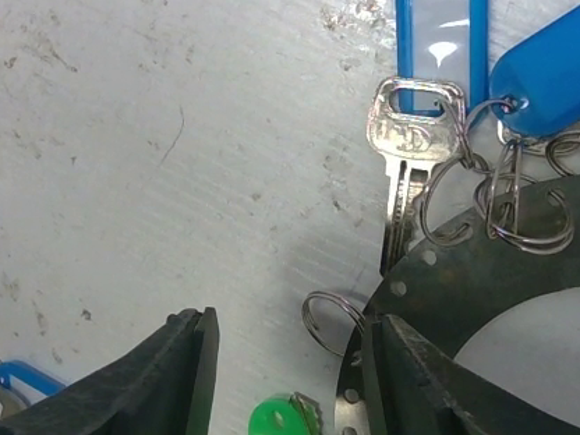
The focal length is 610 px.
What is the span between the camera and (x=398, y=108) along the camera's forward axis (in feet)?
0.512

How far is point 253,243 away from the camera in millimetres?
176

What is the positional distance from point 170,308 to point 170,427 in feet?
0.270

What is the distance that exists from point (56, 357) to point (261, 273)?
87 mm

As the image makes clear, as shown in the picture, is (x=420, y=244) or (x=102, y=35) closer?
(x=420, y=244)

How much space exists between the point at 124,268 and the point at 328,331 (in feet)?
0.228

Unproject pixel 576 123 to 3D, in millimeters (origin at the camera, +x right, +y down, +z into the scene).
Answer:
(66, -22, 140)

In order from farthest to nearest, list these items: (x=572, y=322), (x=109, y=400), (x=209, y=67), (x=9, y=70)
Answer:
1. (x=9, y=70)
2. (x=209, y=67)
3. (x=572, y=322)
4. (x=109, y=400)

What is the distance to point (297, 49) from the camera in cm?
16.3

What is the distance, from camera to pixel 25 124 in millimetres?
200

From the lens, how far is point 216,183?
0.178m

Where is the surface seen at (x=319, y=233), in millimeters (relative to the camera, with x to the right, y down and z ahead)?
(8, 5, 168)

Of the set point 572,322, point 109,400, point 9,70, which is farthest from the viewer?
point 9,70

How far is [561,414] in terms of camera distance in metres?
0.151

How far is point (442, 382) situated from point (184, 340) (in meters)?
0.053

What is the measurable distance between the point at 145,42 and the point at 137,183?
4.2 centimetres

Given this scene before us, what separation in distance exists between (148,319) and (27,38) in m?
0.097

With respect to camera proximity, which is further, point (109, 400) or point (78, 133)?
point (78, 133)

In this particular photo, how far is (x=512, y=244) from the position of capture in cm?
14.9

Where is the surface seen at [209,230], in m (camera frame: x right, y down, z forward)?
(-0.024, 0.004, 0.181)

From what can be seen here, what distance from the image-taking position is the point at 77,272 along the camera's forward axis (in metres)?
0.201

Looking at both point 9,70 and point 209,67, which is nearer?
point 209,67

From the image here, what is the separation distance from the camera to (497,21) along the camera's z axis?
0.475ft
